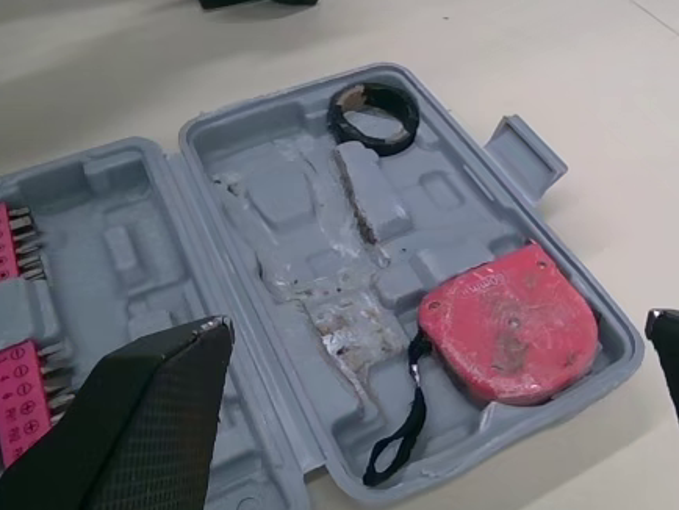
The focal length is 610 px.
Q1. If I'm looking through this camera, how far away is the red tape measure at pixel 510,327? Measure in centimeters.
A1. 21.9

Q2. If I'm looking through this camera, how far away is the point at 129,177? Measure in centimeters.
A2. 28.9

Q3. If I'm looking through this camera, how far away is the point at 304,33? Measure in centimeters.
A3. 38.6

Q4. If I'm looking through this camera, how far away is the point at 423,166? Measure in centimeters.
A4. 29.1

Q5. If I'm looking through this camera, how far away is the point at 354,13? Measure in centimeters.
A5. 40.1

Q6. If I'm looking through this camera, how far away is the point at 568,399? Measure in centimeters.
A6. 20.2

